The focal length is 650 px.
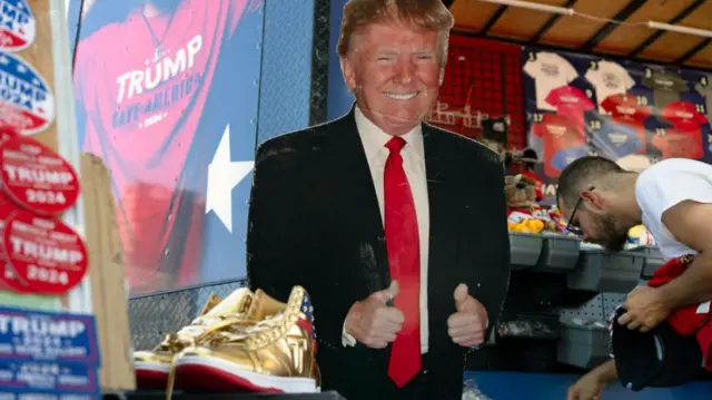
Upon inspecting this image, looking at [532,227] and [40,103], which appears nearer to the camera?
[40,103]

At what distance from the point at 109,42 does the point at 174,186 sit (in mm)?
843

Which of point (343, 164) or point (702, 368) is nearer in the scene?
point (343, 164)

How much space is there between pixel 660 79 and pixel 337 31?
399 cm

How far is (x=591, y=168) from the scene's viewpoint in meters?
2.19

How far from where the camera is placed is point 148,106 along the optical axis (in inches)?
93.5

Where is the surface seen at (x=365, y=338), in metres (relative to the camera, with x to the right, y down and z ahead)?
(0.02, 0.32, 1.50)

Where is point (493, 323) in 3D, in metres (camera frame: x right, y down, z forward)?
(0.34, 0.31, 1.63)

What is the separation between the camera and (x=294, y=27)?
1913 millimetres

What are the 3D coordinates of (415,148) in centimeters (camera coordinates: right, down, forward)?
(15, -13, 167)

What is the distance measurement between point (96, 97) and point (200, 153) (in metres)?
0.73

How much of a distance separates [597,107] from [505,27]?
0.89 meters

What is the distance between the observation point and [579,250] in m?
2.29

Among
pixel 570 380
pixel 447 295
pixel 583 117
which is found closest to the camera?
pixel 447 295

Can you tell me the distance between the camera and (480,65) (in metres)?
4.48

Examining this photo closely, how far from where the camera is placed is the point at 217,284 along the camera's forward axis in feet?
6.18

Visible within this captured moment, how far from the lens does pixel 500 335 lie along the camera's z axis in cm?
195

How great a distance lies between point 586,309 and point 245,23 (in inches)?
61.7

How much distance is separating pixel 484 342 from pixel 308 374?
732 millimetres

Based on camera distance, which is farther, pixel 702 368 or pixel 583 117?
pixel 583 117

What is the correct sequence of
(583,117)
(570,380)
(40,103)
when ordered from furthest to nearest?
(583,117) → (570,380) → (40,103)

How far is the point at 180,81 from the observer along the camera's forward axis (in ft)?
7.45

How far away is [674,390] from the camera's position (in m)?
2.43
